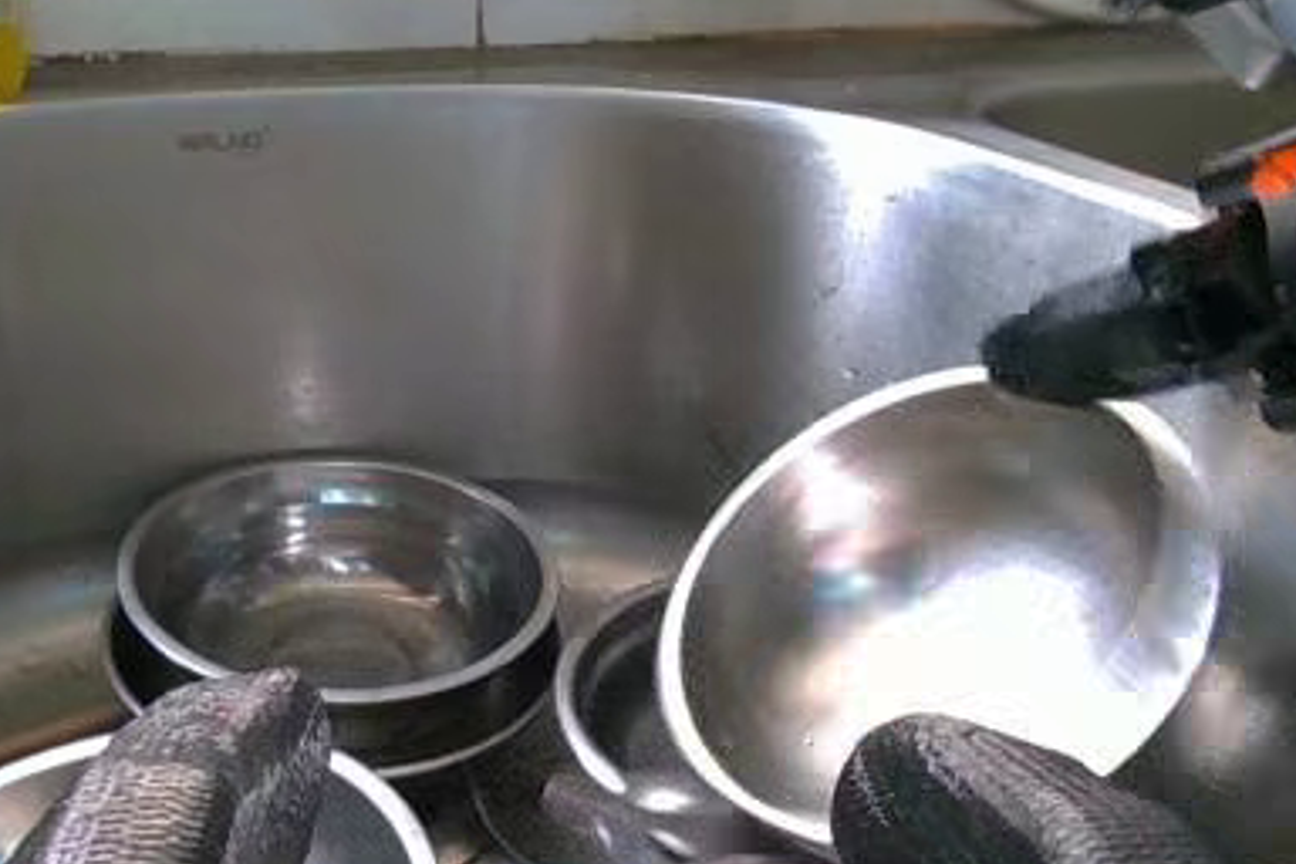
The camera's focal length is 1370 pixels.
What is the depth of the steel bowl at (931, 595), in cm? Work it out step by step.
Real size ≈ 14.6 cm
Edge pixels: (660, 663), (1210, 526)
Apparent size = √((1210 − 660)² + (663 − 526)²) = 567 px
Distance = focal length × real size / apparent size = 1370 × 14.6 / 567 = 35.3 cm
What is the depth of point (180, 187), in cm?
50.8
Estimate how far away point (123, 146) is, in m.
0.495
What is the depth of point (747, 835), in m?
0.399
